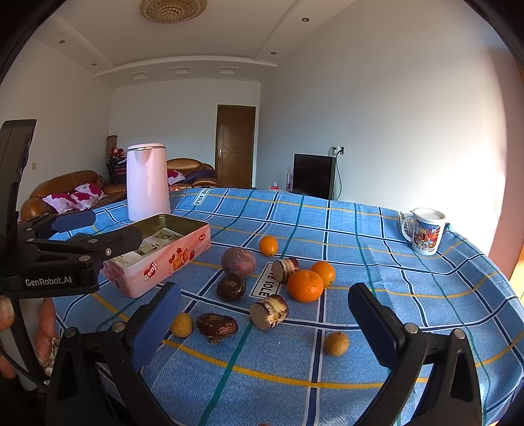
Give me the width of the dark brown fruit at (231,287), please. [millimetres] -> ~36 millimeters
What distance is the wrinkled dark fruit at (217,324) from the camera at (millimetres)? -> ~171 millimeters
What's nearer the camera in this picture, the round purple fruit at (238,261) or the mug? -> The round purple fruit
